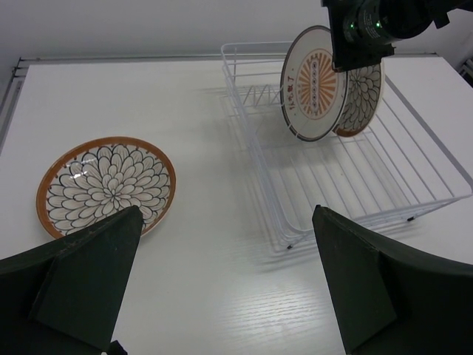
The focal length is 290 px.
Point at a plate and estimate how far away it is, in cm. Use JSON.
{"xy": [111, 174], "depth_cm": 48.9}
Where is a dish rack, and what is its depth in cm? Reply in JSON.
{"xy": [388, 175], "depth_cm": 56.5}
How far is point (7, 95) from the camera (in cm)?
59.8
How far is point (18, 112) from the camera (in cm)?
55.6
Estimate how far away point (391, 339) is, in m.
0.078
